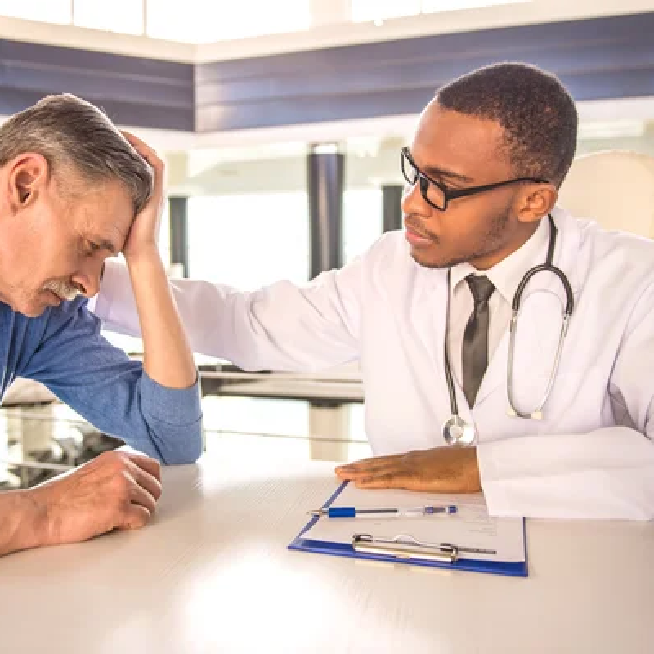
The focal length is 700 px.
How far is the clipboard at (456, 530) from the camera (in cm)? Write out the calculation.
Edge pixels: (302, 527), (527, 551)
Actual size parallel to the image plane: about 24.1 cm
Apparent size = sqrt((527 - 302)^2 + (551 - 527)^2) = 226 px
Distance from the camera = focal length * actual size / apparent size = 700 * 24.1 / 226 = 74.6 cm
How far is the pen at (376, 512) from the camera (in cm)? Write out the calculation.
Edge pixels: (310, 513), (458, 510)
Actual size parallel to the image plane: about 18.4 cm
Apparent size = sqrt((458 - 310)^2 + (513 - 510)^2) = 148 px
Distance from the camera = focal length * actual size / apparent size = 700 * 18.4 / 148 = 87.0 cm
